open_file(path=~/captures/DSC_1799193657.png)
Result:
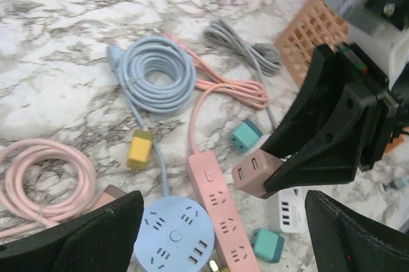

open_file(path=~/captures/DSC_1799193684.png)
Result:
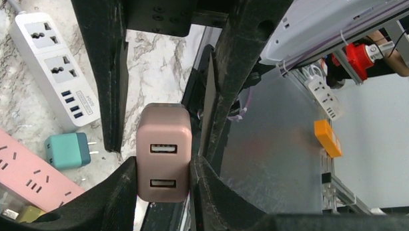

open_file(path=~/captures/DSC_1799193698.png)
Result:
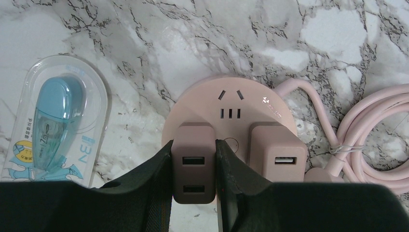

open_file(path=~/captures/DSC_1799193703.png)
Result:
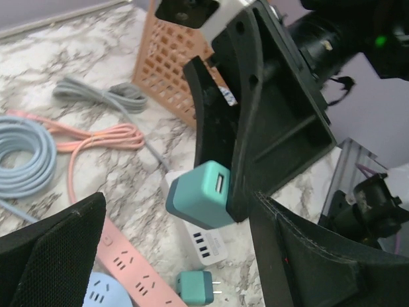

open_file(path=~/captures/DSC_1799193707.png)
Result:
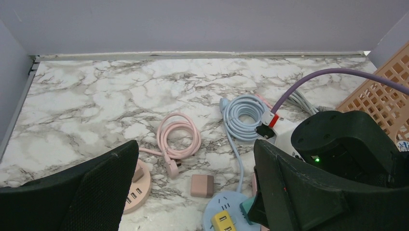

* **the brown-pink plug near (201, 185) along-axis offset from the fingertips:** 0.084 meters
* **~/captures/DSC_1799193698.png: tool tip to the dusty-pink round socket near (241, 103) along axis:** 0.025 meters
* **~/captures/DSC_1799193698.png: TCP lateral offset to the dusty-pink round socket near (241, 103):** Right by 0.034 meters
